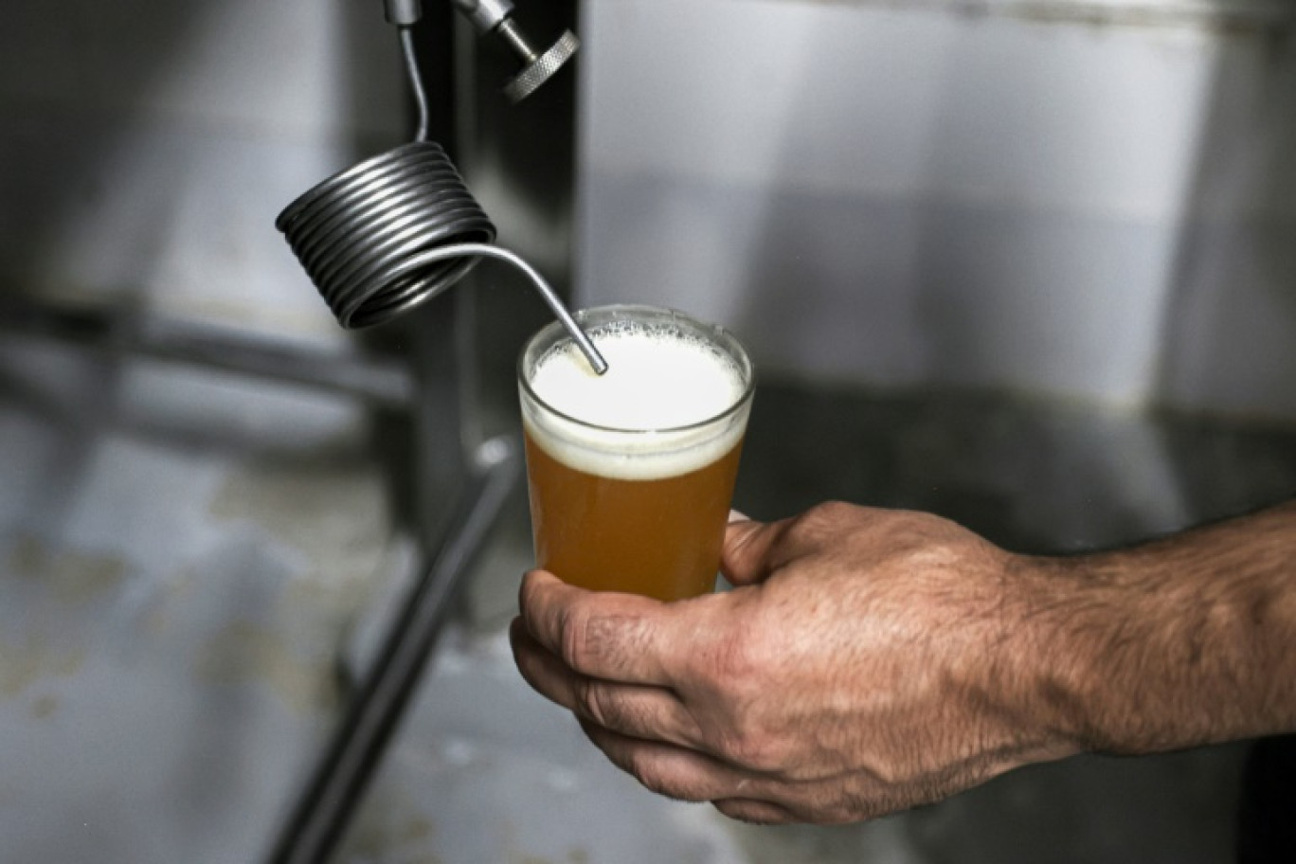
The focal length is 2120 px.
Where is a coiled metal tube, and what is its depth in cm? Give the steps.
Location: (400, 232)
Edge pixels: (301, 196), (606, 364)
Span in the image = √((606 - 301)² + (364 - 196)²) = 348 px
Real span ≈ 12.0 cm
Depth = focal length × real span / span in the image = 2120 × 12.0 / 348 = 73.1 cm
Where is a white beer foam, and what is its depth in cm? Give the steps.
Location: (638, 405)
Edge pixels: (524, 412), (747, 407)
Span in the image = √((747 - 524)² + (412 - 407)²) = 223 px
Real span ≈ 8.2 cm
Depth = focal length × real span / span in the image = 2120 × 8.2 / 223 = 78.0 cm
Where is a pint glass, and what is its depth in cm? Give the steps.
Location: (633, 448)
Edge pixels: (627, 591), (640, 306)
Span in the image = √((640 - 627)² + (591 - 306)²) = 285 px
Real span ≈ 10.5 cm
Depth = focal length × real span / span in the image = 2120 × 10.5 / 285 = 78.1 cm
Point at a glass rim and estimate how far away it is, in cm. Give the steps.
Location: (655, 311)
Edge pixels: (517, 360), (753, 370)
Span in the image = √((753 - 517)² + (370 - 360)²) = 236 px
Real span ≈ 8.9 cm
Depth = focal length × real span / span in the image = 2120 × 8.9 / 236 = 79.9 cm
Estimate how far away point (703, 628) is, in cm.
77.0
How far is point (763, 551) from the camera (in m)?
0.85
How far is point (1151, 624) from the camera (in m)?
0.78
